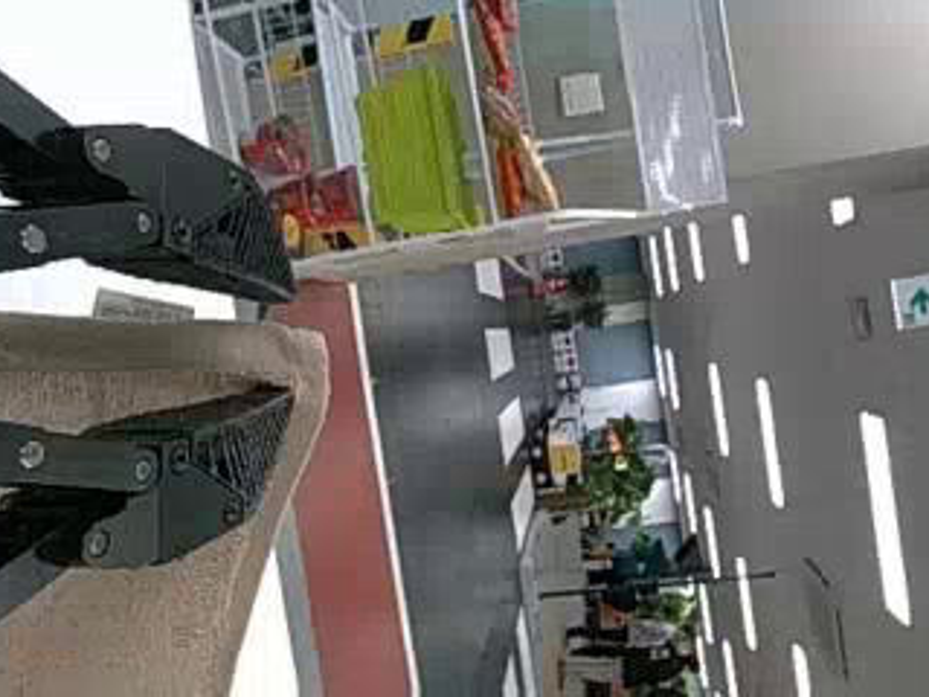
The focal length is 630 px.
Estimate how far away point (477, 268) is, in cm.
678.1
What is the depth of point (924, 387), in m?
3.136
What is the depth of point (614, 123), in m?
1.957
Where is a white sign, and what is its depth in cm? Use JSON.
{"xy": [924, 309], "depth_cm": 271.2}
